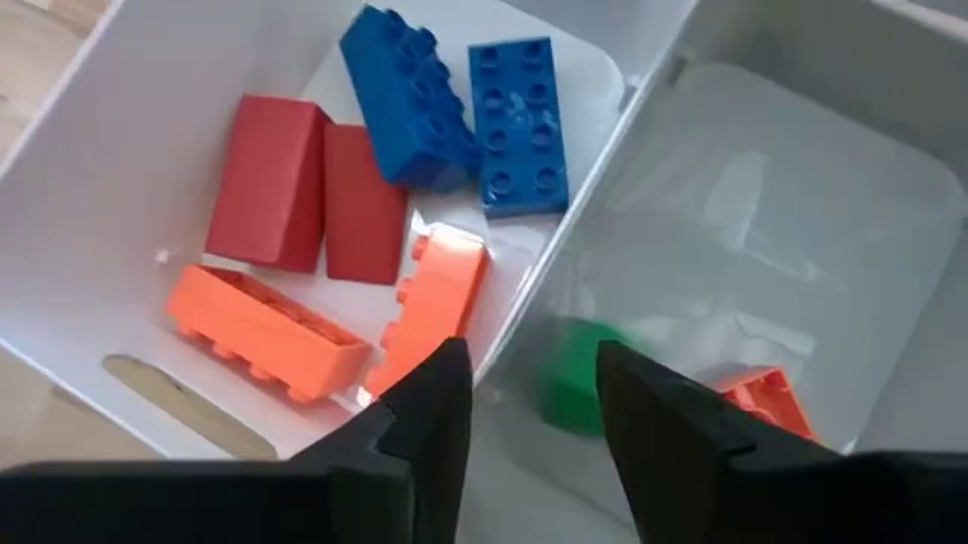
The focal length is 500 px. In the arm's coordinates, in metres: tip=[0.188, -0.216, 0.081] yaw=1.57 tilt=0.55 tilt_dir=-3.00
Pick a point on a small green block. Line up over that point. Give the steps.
Small green block: pixel (575, 370)
Where the gripper would land: (539, 363)
Offset right in the image ≈ 0.013 m
Offset up in the image ≈ -0.003 m
Image right, in the arm's axes = (cos(yaw), sin(yaw)) = (cos(1.57), sin(1.57)) = (0.001, 1.000)
Image up, in the arm's axes = (-sin(yaw), cos(yaw)) = (-1.000, 0.001)
Move = offset right × image right + offset up × image up = 0.013 × (0.001, 1.000) + (-0.003) × (-1.000, 0.001) = (0.003, 0.013) m
Goal = tip + move = (0.188, -0.216) + (0.003, 0.013) = (0.191, -0.203) m
Length of the move = √(0.003² + 0.013²) = 0.013 m
Already lined up (within 0.02 m)? 0.013 < 0.02, so yes
